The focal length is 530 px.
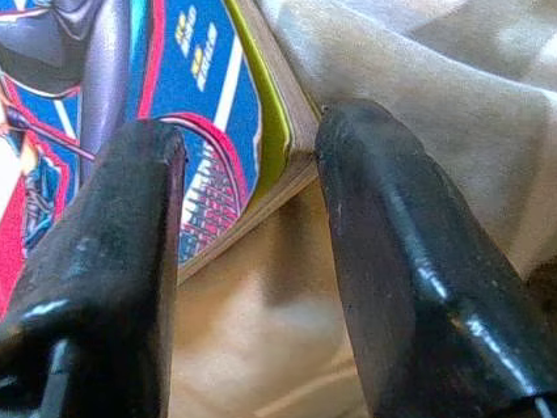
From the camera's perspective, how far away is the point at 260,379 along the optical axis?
0.454 feet

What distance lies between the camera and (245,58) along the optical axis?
0.112 m

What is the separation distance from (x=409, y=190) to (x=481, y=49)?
43 millimetres

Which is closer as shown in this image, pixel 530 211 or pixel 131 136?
pixel 131 136

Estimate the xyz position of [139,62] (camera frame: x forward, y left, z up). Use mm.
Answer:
(128, 35, 37)

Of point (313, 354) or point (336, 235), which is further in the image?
point (313, 354)

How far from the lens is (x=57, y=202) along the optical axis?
15.9cm

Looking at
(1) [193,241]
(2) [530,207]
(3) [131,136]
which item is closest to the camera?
(3) [131,136]

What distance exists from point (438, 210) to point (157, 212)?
3.5 cm

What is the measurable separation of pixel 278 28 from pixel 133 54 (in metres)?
0.041

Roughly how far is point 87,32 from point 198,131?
0.165ft

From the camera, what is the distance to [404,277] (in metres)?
0.061

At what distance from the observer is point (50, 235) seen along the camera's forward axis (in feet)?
0.201

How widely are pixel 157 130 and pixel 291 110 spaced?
32 millimetres

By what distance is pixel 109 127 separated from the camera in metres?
0.136

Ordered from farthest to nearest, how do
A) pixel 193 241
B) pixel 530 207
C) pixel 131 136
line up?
pixel 193 241 → pixel 530 207 → pixel 131 136

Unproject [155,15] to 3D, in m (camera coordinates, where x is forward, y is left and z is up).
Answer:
(0.125, 0.031, 0.048)

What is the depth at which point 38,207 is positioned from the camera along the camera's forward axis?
0.552ft

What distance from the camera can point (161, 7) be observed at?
0.124 metres

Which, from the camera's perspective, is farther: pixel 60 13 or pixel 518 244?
pixel 60 13

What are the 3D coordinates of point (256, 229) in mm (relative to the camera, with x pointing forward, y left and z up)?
(121, 5, -5)

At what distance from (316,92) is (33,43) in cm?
10.6

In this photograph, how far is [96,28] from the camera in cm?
13.7
